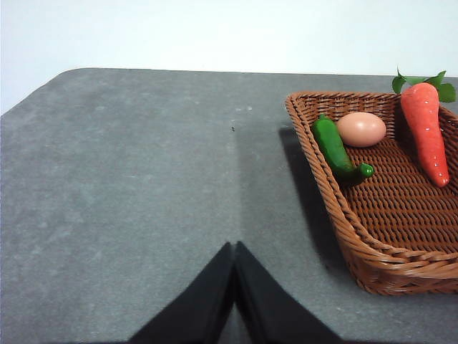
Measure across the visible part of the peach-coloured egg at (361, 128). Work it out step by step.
Physical size ≈ 4.4 cm
Edges: (361, 112), (361, 147)
Size in the image = 147 − 112 = 35 px
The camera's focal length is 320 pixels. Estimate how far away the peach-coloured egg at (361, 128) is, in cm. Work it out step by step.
Depth = focal length × physical size / size in the image = 320 × 4.4 / 35 = 40.2 cm
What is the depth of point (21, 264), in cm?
25.9
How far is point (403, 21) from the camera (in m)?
0.675
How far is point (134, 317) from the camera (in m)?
0.226
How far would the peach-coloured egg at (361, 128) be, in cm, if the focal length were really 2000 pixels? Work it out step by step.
Depth = focal length × physical size / size in the image = 2000 × 4.4 / 35 = 251.4 cm
